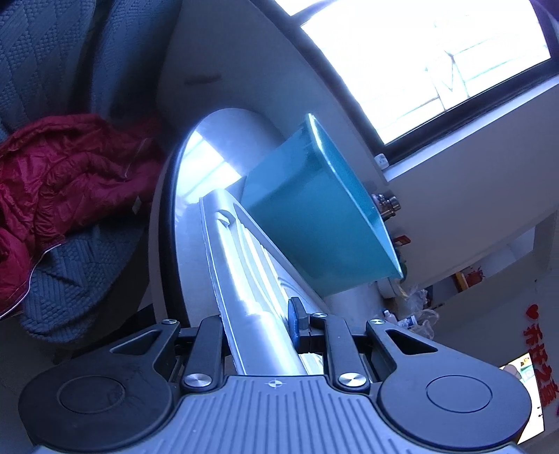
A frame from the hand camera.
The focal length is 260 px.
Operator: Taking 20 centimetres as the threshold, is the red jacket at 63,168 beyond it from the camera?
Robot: Yes.
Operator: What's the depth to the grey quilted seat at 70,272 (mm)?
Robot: Around 411 millimetres.
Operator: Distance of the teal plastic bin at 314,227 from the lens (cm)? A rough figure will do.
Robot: Around 42 centimetres.
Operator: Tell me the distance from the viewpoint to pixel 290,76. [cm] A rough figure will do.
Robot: Around 79 centimetres.
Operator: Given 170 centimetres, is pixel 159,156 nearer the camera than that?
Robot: Yes.
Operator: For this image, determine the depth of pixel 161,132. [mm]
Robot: Around 780 millimetres.
